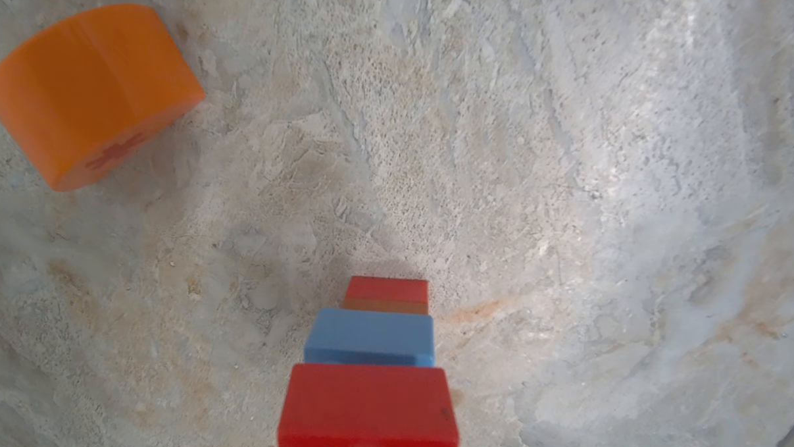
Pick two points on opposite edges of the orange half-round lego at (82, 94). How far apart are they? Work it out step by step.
Actual size ≈ 5.6 cm
Edge pixels: (18, 143), (167, 32)
Apparent size = sqrt((167 - 18)^2 + (143 - 32)^2) = 186 px
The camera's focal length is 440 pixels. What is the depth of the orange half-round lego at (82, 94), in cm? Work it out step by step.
Depth = focal length * actual size / apparent size = 440 * 5.6 / 186 = 13.2 cm
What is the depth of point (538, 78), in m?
0.142
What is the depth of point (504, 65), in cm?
14.2
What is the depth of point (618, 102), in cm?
14.2
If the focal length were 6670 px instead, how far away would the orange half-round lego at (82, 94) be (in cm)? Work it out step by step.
Depth = focal length * actual size / apparent size = 6670 * 5.6 / 186 = 200.8 cm
